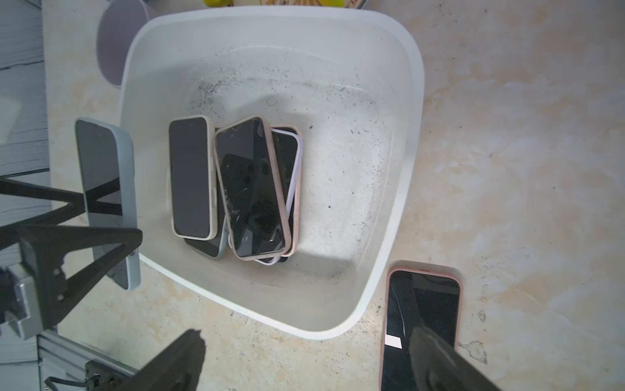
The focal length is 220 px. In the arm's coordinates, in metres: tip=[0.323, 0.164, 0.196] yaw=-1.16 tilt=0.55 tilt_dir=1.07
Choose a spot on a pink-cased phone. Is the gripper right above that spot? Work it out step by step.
Pink-cased phone: at (432, 305)
Where the gripper would land: (361, 246)
Error right in the picture ≈ 0.075 m
Error up in the picture ≈ -0.055 m
Picture right, in the arm's axes = (cos(yaw), sin(yaw)) = (cos(-1.16), sin(-1.16)) = (0.399, -0.917)
Picture up, in the arm's axes = (-sin(yaw), cos(yaw)) = (0.917, 0.399)
Move = error right × picture right + error up × picture up = 0.075 × (0.399, -0.917) + (-0.055) × (0.917, 0.399) = (-0.021, -0.091) m
New position = tip + move = (0.323, 0.164) + (-0.021, -0.091) = (0.302, 0.073) m
Length of the move = √((-0.021)² + (-0.091)²) = 0.093 m
Lined up (within 0.02 m)? 0.093 ≥ 0.02, so no
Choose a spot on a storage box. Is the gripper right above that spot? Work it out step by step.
Storage box: at (389, 101)
Where the gripper would land: (361, 246)
Error right in the picture ≈ 0.028 m
Error up in the picture ≈ 0.149 m
Picture right, in the arm's axes = (cos(yaw), sin(yaw)) = (cos(-1.16), sin(-1.16)) = (0.399, -0.917)
Picture up, in the arm's axes = (-sin(yaw), cos(yaw)) = (0.917, 0.399)
Move = error right × picture right + error up × picture up = 0.028 × (0.399, -0.917) + 0.149 × (0.917, 0.399) = (0.148, 0.034) m
New position = tip + move = (0.323, 0.164) + (0.148, 0.034) = (0.471, 0.198) m
Length of the move = √(0.148² + 0.034²) = 0.152 m
Lined up (within 0.02 m)? 0.152 ≥ 0.02, so no
